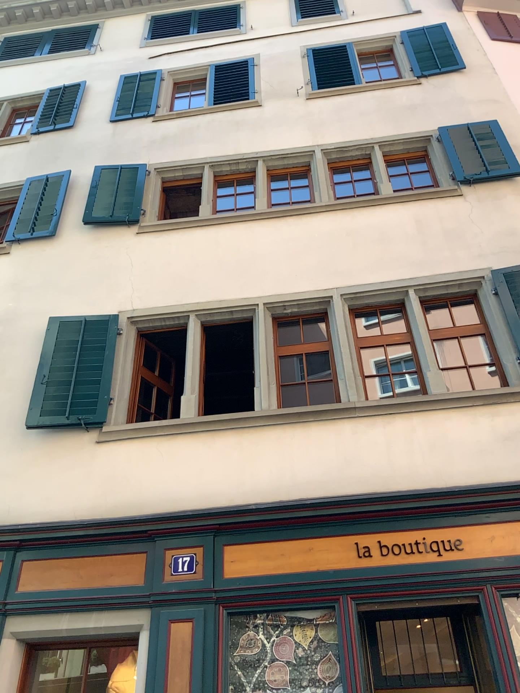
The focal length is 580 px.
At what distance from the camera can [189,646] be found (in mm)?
4285

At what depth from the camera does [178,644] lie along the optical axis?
429cm

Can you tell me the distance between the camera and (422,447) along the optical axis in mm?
4922

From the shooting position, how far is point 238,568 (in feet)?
14.9

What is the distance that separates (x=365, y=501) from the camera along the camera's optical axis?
4648 mm

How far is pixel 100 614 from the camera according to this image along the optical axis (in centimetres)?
452

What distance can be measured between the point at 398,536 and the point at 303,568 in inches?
30.5

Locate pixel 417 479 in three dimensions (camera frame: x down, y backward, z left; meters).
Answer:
(1.09, -4.72, -1.27)

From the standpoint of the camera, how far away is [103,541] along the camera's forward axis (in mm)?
4789

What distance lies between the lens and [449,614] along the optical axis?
4203 millimetres

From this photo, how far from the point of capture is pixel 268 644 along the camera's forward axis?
4.39 metres

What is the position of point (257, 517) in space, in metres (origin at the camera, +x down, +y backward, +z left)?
(1.40, -4.71, 0.03)

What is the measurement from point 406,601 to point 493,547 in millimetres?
770

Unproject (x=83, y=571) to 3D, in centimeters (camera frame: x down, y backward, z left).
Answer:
(185, -474, 145)
